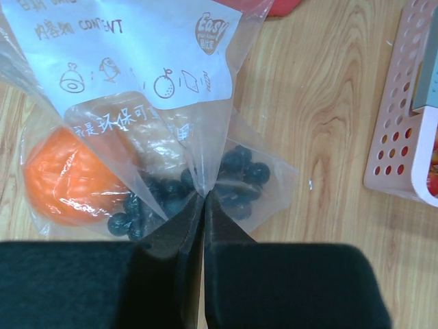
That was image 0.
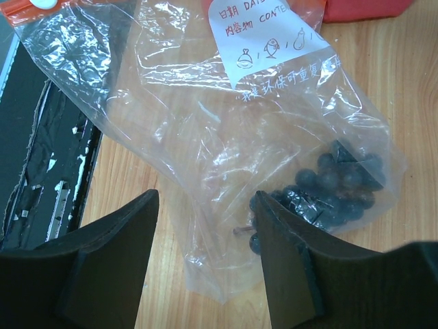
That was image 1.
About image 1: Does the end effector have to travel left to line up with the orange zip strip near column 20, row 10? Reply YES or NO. YES
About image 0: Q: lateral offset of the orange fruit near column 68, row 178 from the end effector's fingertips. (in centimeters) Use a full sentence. The arm's lateral step to align the jaws with the orange fruit near column 68, row 178 is 10.3 centimetres left.
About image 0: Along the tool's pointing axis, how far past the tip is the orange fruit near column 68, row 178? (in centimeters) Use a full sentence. For the fingertips to be even with the orange fruit near column 68, row 178, the arm must advance 3.6 centimetres.
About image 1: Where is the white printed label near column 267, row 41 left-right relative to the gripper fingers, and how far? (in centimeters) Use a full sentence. The arm's lateral step to align the jaws with the white printed label near column 267, row 41 is 3.8 centimetres right.
